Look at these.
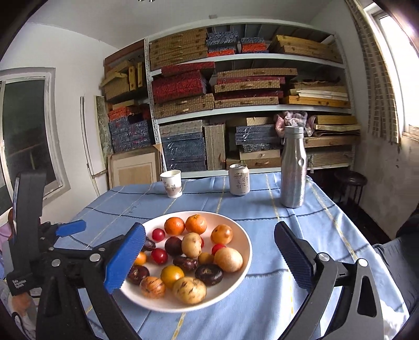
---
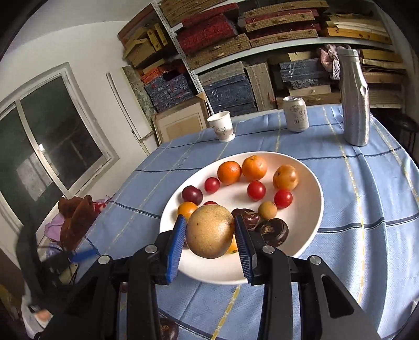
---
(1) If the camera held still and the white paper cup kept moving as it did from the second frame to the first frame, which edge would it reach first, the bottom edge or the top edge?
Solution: the bottom edge
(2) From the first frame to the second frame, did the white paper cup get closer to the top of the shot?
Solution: yes
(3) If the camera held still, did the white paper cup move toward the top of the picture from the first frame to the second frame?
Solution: yes
